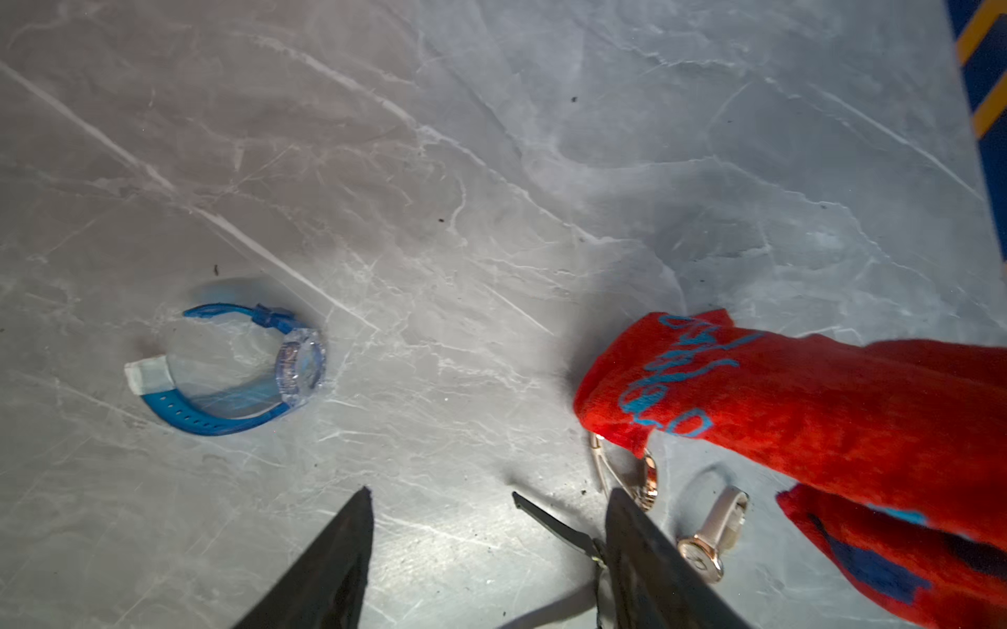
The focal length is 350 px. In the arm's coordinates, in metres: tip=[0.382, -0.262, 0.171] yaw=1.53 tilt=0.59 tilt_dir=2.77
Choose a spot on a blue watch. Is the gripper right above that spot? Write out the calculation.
Blue watch: at (301, 367)
Spot straight below the gripper: (446, 406)
Error right in the picture ≈ -0.087 m
Error up in the picture ≈ 0.028 m
Picture right, in the arm's axes = (cos(yaw), sin(yaw)) = (cos(1.53), sin(1.53)) = (0.041, 0.999)
Picture up, in the arm's axes = (-sin(yaw), cos(yaw)) = (-0.999, 0.041)
Move = error right * picture right + error up * picture up = -0.087 * (0.041, 0.999) + 0.028 * (-0.999, 0.041) = (-0.032, -0.086) m
New position = tip + move = (0.382, -0.262) + (-0.032, -0.086) = (0.350, -0.348) m
Distance to move = sqrt((-0.032)^2 + (-0.086)^2) = 0.092 m
Lined up (within 0.02 m)? 0.092 >= 0.02, so no
